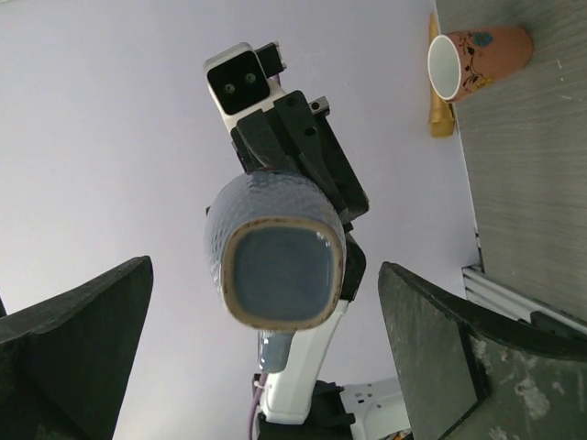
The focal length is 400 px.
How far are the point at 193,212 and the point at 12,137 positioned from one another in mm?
368

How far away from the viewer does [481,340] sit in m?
0.079

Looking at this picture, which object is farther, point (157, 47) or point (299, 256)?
point (157, 47)

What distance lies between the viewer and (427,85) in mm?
783

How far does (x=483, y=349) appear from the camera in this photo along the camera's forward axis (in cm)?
7.8

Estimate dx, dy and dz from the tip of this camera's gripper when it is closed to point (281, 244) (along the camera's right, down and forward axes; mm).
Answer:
(7, -9, -12)

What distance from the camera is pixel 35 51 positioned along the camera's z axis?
0.700m

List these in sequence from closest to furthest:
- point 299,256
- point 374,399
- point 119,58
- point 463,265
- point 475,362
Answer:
1. point 475,362
2. point 299,256
3. point 374,399
4. point 119,58
5. point 463,265

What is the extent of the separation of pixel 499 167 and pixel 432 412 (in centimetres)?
62.0

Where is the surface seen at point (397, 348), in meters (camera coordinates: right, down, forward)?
(0.033, 0.041, 0.128)

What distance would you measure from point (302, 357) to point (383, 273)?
1.057ft

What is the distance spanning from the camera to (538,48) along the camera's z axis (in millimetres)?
498

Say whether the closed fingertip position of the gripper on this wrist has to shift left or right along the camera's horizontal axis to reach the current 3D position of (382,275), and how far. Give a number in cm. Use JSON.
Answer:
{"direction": "right", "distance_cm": 4.4}

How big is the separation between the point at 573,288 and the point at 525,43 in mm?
324

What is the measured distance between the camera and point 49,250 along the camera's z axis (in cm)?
75.4

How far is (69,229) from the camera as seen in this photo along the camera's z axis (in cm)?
75.2

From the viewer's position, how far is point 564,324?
573 mm

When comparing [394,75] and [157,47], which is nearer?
[157,47]

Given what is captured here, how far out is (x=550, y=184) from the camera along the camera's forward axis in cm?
53.8

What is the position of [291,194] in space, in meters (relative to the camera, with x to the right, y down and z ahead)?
(-0.001, -0.010, 0.156)

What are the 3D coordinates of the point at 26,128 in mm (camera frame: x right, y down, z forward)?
(-507, -173, 718)

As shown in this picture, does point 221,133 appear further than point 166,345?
No

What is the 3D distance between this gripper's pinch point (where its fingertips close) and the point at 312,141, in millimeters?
131

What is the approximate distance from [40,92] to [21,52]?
7.6cm

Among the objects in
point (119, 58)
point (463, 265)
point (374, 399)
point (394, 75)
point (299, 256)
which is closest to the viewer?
point (299, 256)

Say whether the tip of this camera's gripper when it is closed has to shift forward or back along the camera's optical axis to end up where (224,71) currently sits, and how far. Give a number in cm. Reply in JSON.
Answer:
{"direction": "forward", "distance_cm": 14.8}

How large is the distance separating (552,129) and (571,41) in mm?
104
